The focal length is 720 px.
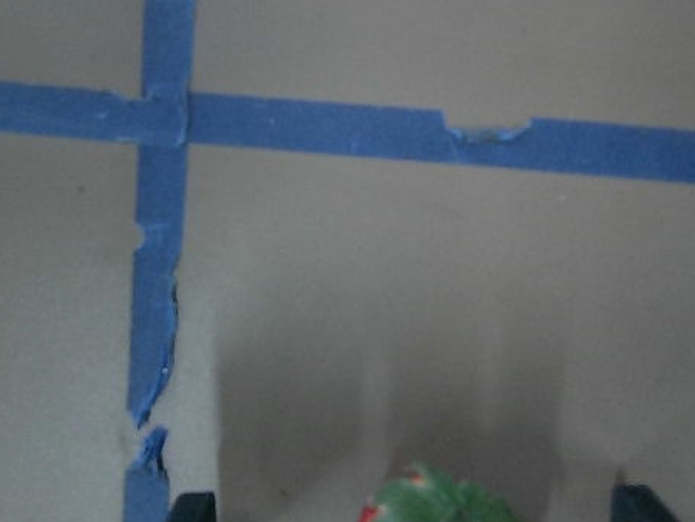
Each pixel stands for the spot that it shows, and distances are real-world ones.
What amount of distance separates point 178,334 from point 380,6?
2.96 inches

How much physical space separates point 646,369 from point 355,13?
0.289ft

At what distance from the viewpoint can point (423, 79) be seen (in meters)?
0.135

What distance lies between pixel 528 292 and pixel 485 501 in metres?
0.040

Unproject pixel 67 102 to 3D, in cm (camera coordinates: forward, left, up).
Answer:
(14.1, 5.5, 3.1)

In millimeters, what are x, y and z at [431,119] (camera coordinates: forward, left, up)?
(136, -16, 27)

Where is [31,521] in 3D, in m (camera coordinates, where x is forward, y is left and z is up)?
(0.154, 0.067, -0.055)

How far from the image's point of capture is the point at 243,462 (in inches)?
5.83

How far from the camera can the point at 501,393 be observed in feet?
0.465

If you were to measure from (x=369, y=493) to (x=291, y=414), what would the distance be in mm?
23

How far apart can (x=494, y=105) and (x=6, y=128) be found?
96 mm

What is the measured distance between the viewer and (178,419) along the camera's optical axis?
0.485 ft

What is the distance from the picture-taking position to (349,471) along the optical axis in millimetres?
147

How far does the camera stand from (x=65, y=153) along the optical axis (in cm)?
14.3

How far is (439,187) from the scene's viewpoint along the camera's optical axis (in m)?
0.137

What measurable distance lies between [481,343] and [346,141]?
0.047m

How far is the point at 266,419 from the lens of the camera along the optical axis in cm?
14.6

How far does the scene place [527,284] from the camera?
0.454ft
